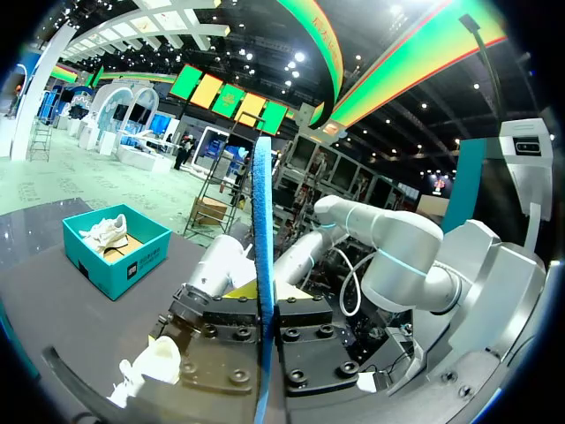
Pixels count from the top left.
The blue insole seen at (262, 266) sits 0.09 metres from the camera.
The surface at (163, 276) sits 0.59 metres from the camera.
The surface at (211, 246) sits 0.49 metres from the camera.
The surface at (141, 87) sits 3.45 metres from the camera.
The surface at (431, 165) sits 4.95 metres from the camera.
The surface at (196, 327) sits 0.31 metres from the camera.
